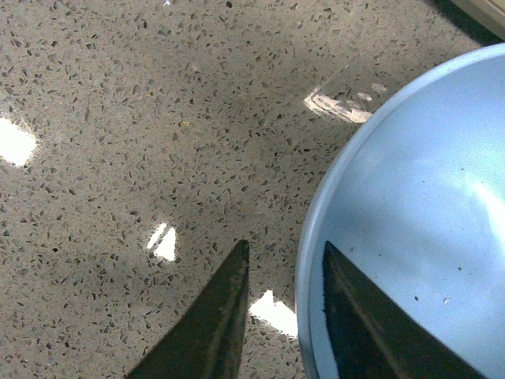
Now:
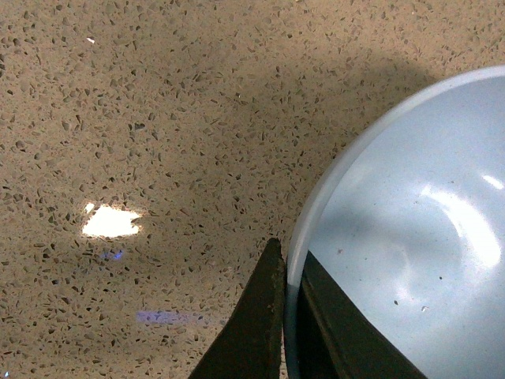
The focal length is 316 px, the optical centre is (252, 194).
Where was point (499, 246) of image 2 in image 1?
out of view
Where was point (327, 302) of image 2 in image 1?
on the gripper
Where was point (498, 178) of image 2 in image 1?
out of view
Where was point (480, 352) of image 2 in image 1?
out of view
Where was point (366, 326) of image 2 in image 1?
on the gripper
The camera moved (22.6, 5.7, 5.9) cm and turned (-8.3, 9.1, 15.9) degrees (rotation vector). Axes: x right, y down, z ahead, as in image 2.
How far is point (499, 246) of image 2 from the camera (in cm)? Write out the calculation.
In image 1: out of view, so can't triangulate
Depth by eye: about 13.5 cm
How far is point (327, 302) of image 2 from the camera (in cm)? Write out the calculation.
In image 1: it moves with the camera, so can't triangulate
Depth by eye: about 7.0 cm
